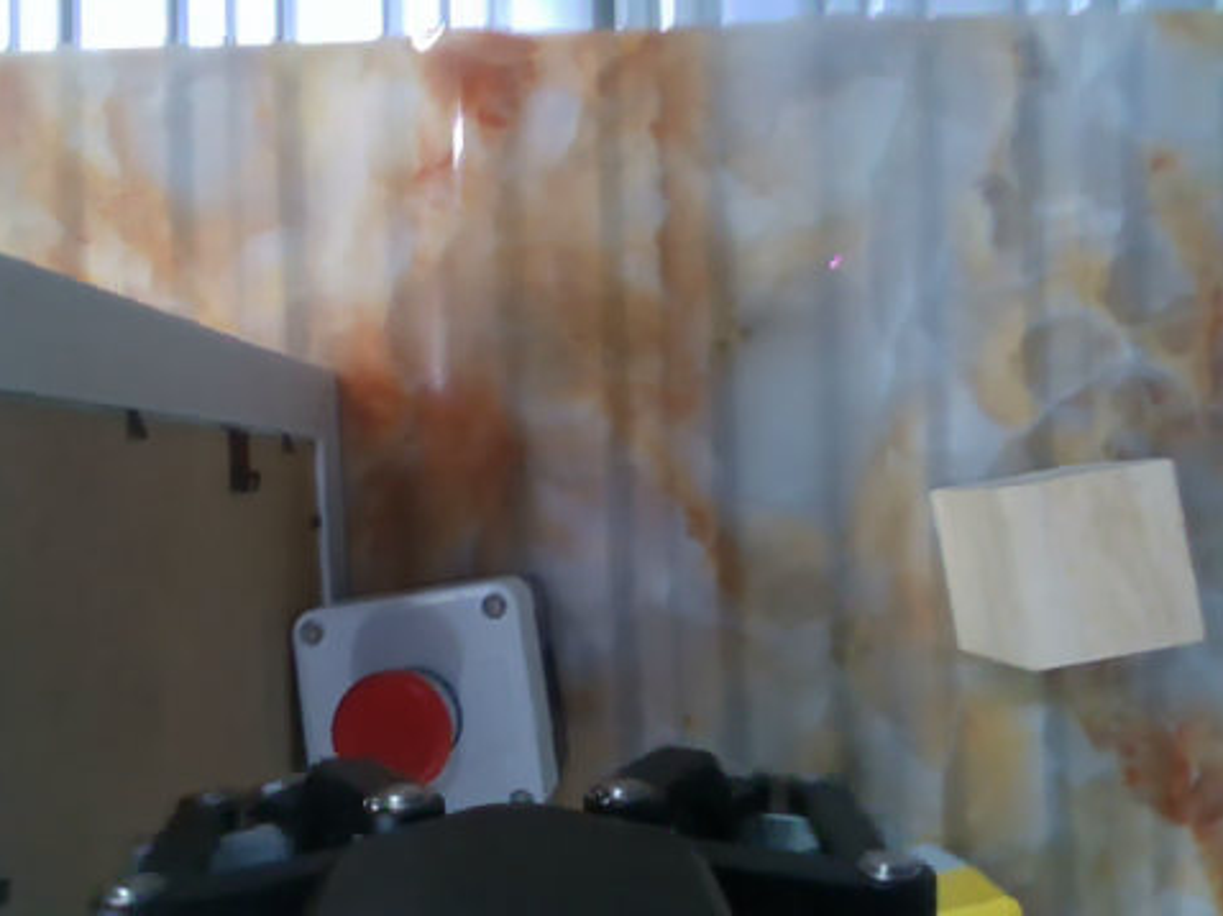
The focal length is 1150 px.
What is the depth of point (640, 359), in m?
0.435
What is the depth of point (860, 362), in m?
0.437
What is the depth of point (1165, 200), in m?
0.446
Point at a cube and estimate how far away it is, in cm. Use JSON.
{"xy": [1065, 536], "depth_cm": 37.7}
